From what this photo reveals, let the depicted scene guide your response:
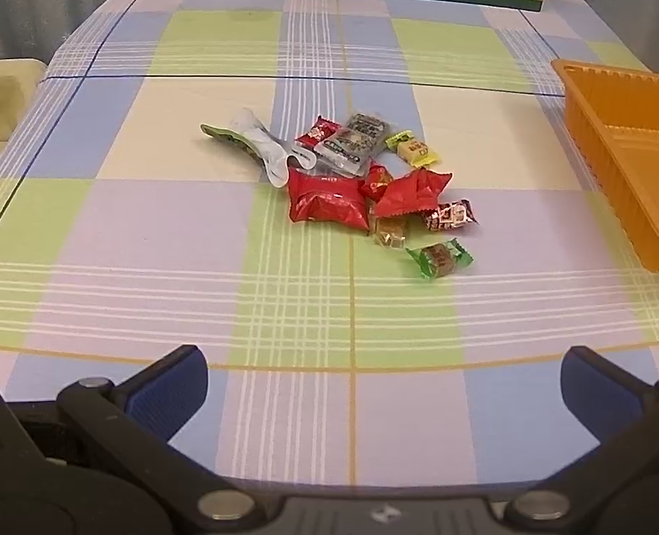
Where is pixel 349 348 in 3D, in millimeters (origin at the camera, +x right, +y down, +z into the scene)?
(12, 52, 345)

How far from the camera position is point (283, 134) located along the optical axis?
0.489 meters

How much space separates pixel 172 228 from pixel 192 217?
0.018 m

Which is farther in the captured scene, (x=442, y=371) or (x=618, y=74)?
(x=618, y=74)

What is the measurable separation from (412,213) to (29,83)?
2.942 ft

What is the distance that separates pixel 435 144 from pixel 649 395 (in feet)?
1.411

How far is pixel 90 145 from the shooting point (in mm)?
466

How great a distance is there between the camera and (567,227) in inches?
16.81

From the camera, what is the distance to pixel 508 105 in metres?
0.549

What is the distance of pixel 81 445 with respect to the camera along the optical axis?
0.276 ft

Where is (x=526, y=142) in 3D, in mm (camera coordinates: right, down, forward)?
(196, -124, 505)

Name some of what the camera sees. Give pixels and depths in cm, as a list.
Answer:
- red packet (325, 198): 39.9 cm
- snacks (369, 186): 41.0 cm
- desk (125, 269): 37.5 cm
- grey packet (353, 142): 45.2 cm
- green-wrapped candy (440, 259): 38.0 cm
- yellow candy (416, 150): 46.7 cm

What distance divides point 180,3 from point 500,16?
0.472 meters

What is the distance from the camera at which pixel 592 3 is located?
3.017 ft

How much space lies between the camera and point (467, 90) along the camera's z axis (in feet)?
1.842

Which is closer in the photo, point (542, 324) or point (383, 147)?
point (542, 324)

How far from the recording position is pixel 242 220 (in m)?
0.413

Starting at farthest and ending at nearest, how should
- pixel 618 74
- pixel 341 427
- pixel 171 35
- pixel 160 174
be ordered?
pixel 171 35 > pixel 618 74 > pixel 160 174 > pixel 341 427
